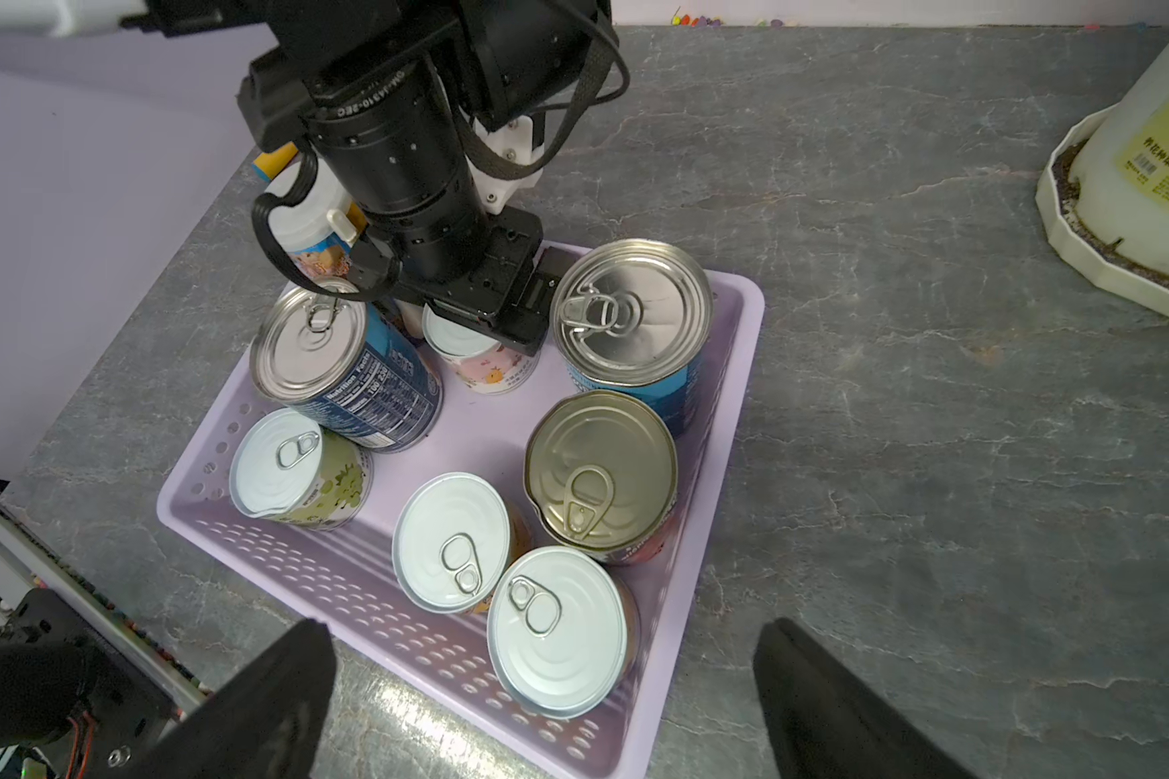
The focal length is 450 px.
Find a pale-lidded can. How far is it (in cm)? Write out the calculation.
Location: (600, 468)
Edge pixels: (524, 476), (677, 478)
Size in the image = √((677 − 524)² + (478 − 476)²) = 153 px
Physical size ≈ 7.3 cm
Distance from the camera = focal length × physical size / size in the image = 450 × 7.3 / 153 = 21.5 cm
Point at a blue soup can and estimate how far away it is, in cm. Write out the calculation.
Location: (332, 361)
Edge pixels: (321, 424), (378, 314)
Size in the image = √((378 − 321)² + (424 − 314)²) = 124 px
Physical size ≈ 7.7 cm
Distance from the camera = focal length × physical size / size in the image = 450 × 7.7 / 124 = 27.9 cm
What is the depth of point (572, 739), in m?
0.222
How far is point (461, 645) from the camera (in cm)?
28.8
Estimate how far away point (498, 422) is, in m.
0.356
